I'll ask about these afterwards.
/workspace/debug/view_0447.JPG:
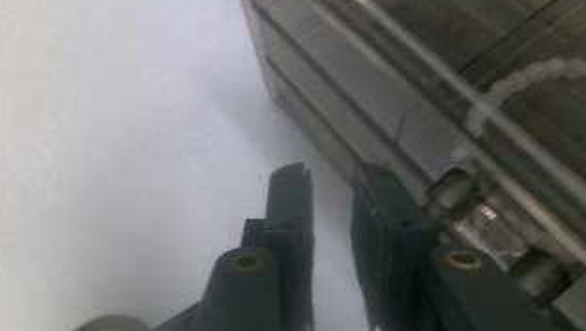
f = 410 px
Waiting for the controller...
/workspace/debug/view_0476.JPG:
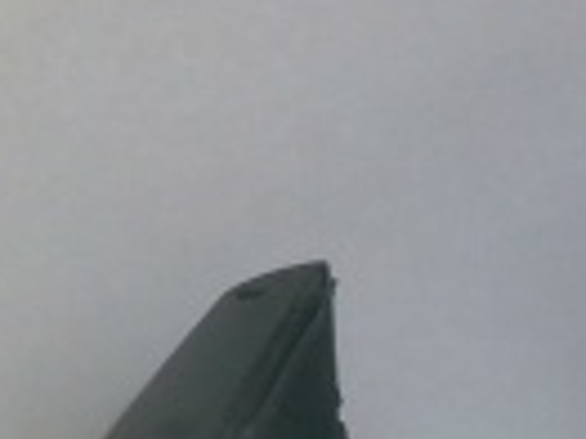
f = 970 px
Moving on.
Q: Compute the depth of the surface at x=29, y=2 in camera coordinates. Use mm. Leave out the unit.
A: 257
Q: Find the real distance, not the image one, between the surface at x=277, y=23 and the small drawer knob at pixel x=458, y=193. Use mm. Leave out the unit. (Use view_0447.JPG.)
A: 89
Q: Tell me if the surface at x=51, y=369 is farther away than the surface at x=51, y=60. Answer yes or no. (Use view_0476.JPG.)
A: No.
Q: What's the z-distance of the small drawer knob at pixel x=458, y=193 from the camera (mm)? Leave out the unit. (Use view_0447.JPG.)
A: 81
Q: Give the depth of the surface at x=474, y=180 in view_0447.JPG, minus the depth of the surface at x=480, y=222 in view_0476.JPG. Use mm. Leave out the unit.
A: -102
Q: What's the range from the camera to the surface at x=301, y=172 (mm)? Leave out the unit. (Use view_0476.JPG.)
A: 203
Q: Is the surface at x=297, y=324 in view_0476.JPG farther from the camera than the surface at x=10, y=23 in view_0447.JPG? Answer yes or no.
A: No.
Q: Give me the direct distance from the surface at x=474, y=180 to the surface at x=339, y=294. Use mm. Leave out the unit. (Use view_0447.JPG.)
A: 110
